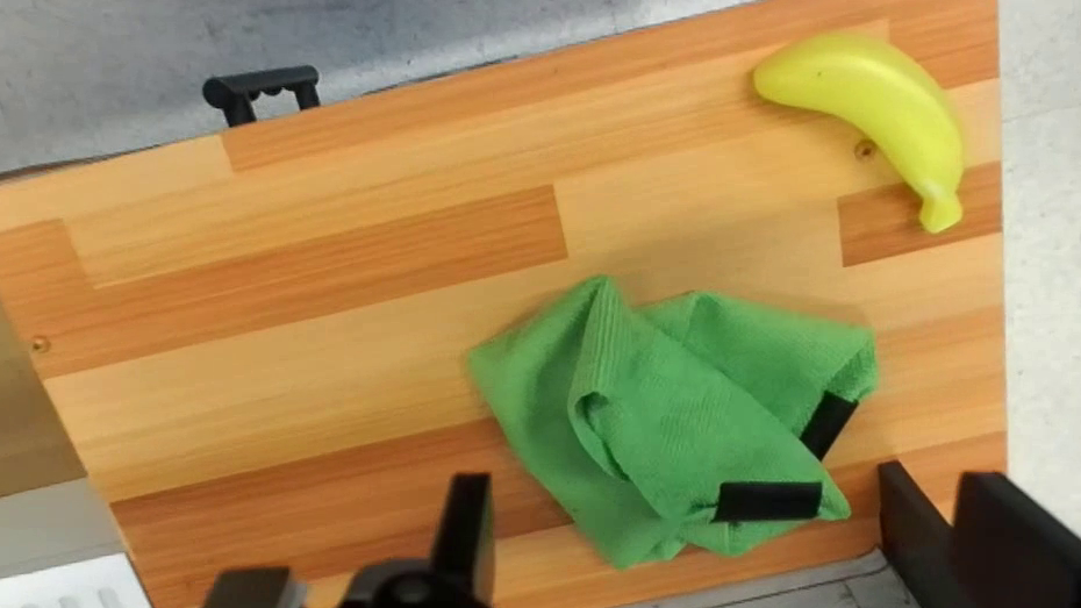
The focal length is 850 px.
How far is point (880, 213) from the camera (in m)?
0.345
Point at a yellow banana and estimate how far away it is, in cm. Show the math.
Position in the image: (842, 73)
Endpoints: (795, 43), (961, 178)
Size in the image = √((961 - 795)² + (178 - 43)²) = 214 px
Physical size ≈ 7.9 cm
Distance = focal length · physical size / size in the image = 850 · 7.9 / 214 = 31.4 cm
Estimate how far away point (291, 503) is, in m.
0.388
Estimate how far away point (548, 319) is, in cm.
34.7
